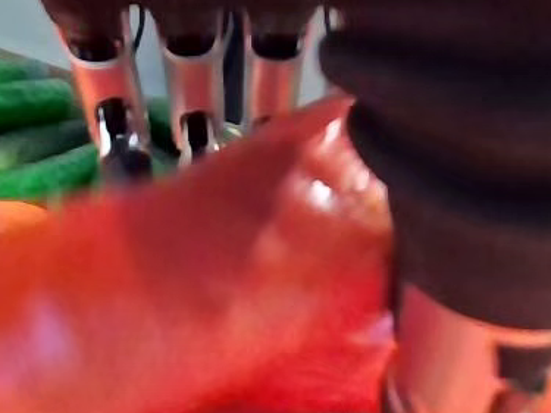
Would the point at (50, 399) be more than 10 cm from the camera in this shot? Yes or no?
no
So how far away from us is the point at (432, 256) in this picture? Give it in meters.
0.073 m or so.
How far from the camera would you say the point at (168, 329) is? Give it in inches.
About 3.5 in.
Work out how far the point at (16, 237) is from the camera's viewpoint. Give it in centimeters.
Estimated at 8.7 cm.
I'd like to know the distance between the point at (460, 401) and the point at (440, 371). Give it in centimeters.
Best guess: 0.9 cm.
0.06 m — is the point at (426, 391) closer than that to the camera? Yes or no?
no
